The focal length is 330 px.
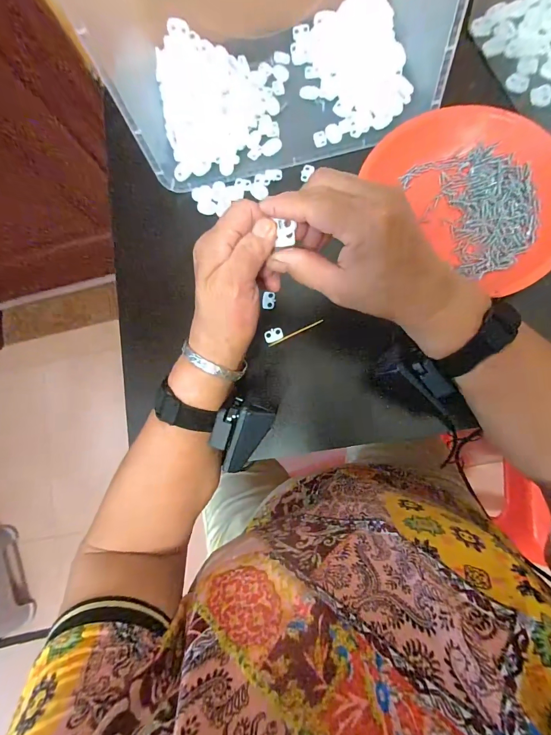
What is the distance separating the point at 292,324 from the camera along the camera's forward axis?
34.4cm

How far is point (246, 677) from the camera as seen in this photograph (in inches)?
7.38

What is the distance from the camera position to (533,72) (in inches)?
13.43

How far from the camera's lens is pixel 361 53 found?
0.361m

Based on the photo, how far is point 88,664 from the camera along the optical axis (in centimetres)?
20.2

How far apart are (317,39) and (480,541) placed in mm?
515

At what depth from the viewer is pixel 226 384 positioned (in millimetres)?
260

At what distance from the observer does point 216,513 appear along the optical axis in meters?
0.575

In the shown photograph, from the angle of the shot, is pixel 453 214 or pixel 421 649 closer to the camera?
pixel 421 649

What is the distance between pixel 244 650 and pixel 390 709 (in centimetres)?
8.6

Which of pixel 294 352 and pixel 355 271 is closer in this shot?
pixel 355 271

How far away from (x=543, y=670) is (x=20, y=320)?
153.7 centimetres

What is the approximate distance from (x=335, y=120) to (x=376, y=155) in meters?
0.073

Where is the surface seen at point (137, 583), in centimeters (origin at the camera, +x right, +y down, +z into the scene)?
(-12.2, 19.1, 29.3)

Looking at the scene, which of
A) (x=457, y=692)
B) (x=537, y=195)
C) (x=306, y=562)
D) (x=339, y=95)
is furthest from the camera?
(x=339, y=95)

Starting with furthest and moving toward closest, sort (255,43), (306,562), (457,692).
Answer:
(255,43) → (306,562) → (457,692)

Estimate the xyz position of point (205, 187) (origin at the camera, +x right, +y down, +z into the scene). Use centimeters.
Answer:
(-7.9, -20.1, 37.2)

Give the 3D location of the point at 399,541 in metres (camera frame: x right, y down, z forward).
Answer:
(0.087, 0.122, 0.232)

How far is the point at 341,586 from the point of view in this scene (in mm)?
223

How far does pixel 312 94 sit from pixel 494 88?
0.192m

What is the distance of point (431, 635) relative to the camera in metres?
0.183

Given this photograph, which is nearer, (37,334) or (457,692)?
(457,692)

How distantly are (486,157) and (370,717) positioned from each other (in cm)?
44.8
